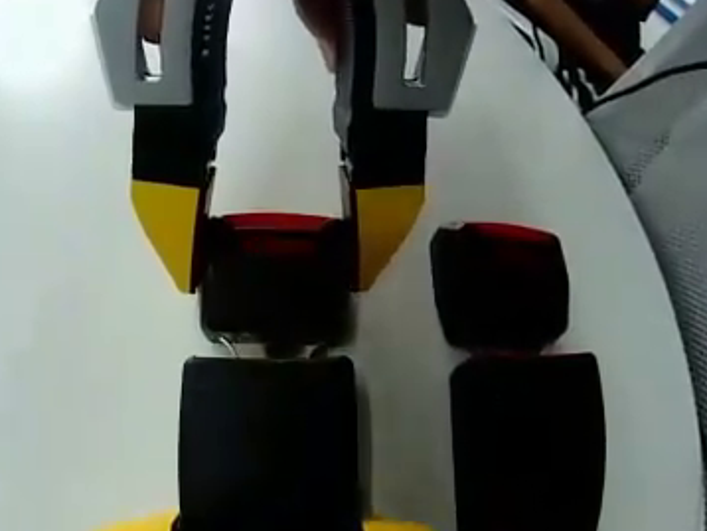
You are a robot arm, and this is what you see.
Camera distance of the spot at pixel [243, 472]?
Maybe 87 millimeters.

Distance from the spot at pixel [243, 472] to the spot at pixel [409, 411]?
My estimate is 65 millimeters.

Depth reading at the spot at pixel [145, 508]?
It's about 103 millimeters away.

Is the spot at pixel [427, 75] more in the foreground than the spot at pixel [532, 204]?
Yep.

The spot at pixel [423, 233] is how far from the camera?
Approximately 173 millimeters.

If you measured straight from the spot at pixel [532, 204] to the spot at pixel [145, 508] with a ruler, what would you get?
Around 208 millimeters, point to point.

